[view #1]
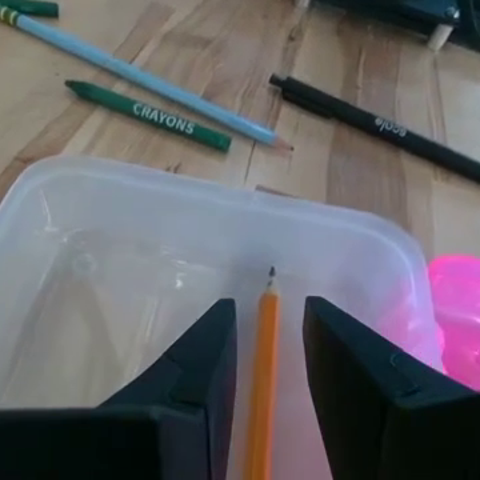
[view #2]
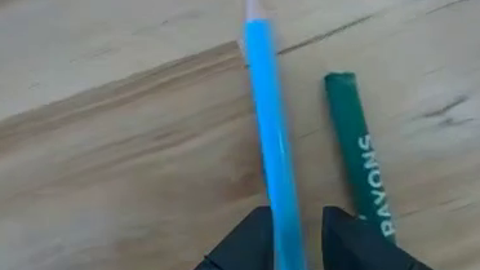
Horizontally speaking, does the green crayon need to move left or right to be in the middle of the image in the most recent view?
left
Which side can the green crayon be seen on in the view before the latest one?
left
